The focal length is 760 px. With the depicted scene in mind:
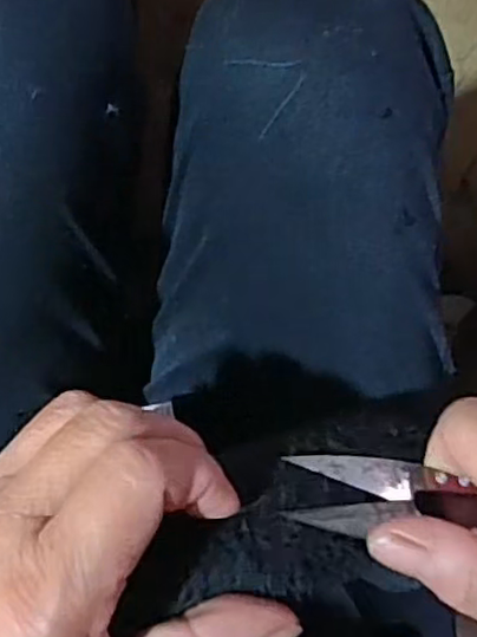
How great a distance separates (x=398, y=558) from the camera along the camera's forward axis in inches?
8.24

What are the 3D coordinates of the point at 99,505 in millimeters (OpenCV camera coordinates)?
(-34, 44, 185)

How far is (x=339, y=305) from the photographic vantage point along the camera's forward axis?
11.48 inches

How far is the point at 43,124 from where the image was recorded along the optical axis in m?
0.256

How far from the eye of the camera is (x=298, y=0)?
0.865 ft

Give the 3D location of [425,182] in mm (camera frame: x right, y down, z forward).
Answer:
(74, -54, 298)

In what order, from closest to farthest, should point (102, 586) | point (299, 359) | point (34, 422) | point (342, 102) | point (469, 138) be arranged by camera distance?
1. point (102, 586)
2. point (34, 422)
3. point (342, 102)
4. point (299, 359)
5. point (469, 138)

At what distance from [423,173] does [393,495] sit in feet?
0.420

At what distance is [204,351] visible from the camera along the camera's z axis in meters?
0.327

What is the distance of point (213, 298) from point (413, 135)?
10.2cm

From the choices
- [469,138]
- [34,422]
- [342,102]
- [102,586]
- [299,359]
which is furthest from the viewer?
[469,138]

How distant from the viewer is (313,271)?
28.6cm

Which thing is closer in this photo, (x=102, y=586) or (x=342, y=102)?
(x=102, y=586)

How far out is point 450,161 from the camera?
2.357 ft

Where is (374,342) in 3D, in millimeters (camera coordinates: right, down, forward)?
(53, 9, 304)

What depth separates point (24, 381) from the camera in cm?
29.7

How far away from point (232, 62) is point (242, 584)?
176 mm

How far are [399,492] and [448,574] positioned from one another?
29 mm

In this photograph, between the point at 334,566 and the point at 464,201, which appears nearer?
the point at 334,566

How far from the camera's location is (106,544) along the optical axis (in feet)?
0.597

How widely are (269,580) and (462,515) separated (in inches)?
2.39

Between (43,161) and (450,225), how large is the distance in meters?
0.534

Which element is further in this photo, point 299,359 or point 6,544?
point 299,359
